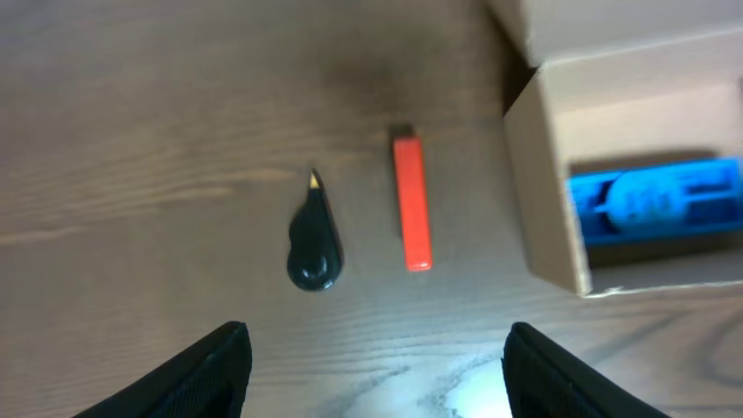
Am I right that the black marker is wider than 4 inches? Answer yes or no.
no
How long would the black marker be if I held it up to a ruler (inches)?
4 inches
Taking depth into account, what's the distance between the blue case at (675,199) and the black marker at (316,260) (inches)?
11 inches
